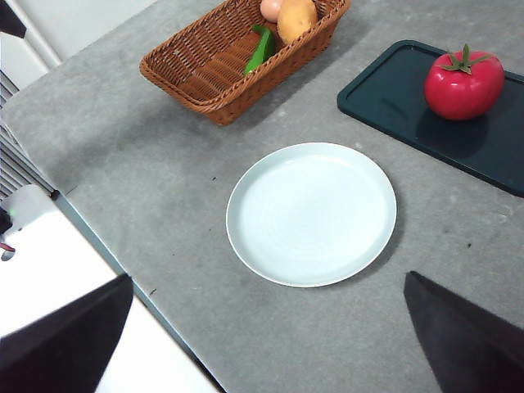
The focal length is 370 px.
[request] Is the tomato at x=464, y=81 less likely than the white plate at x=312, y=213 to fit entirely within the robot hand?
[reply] no
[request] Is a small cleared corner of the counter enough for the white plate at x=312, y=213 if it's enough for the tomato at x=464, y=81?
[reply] no
